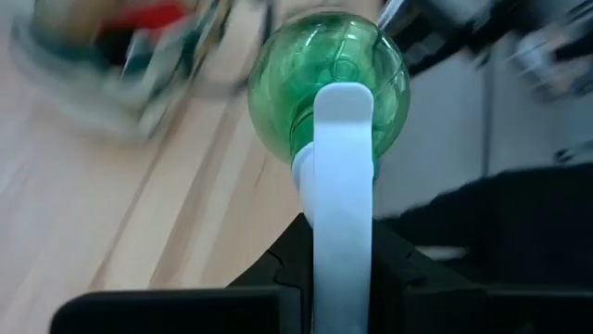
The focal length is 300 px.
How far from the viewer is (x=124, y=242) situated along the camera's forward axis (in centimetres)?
29.1

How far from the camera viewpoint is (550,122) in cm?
281.6

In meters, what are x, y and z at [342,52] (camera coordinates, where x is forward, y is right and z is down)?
(0.130, 0.019, -0.051)

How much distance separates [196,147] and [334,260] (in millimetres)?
306

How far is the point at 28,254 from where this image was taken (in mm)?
255

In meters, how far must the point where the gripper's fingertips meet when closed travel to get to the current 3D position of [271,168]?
0.285

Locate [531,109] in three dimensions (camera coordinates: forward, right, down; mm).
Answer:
(2791, 2184, -574)

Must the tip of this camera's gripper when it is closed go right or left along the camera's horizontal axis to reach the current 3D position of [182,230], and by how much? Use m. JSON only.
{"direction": "left", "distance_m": 0.134}

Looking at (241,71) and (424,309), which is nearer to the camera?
(424,309)

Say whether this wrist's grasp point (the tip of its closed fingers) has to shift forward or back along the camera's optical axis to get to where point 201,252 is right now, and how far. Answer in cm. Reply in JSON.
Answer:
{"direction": "forward", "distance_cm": 21.5}

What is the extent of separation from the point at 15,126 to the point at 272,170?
25.7 centimetres

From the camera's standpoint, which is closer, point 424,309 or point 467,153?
point 424,309

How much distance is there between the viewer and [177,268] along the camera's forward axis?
309 millimetres

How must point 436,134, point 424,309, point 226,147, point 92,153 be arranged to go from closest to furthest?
point 424,309
point 92,153
point 226,147
point 436,134

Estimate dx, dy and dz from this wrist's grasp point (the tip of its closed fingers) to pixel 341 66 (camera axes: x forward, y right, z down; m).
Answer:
(0.018, 0.008, -0.063)

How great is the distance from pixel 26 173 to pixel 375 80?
311 mm

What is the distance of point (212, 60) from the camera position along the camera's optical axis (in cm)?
38.1

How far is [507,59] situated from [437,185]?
1.811 m

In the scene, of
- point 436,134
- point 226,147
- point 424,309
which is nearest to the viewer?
point 424,309

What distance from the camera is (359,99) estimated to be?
7.4 cm

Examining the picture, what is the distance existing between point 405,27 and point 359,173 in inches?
27.44

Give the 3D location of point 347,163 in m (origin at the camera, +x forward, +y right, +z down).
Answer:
(0.074, 0.012, -0.002)

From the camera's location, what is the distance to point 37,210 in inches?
10.39

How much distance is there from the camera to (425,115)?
195.9 cm

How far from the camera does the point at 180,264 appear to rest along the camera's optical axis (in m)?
0.311

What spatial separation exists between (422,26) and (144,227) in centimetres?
66.1

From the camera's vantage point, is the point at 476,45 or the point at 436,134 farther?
the point at 436,134
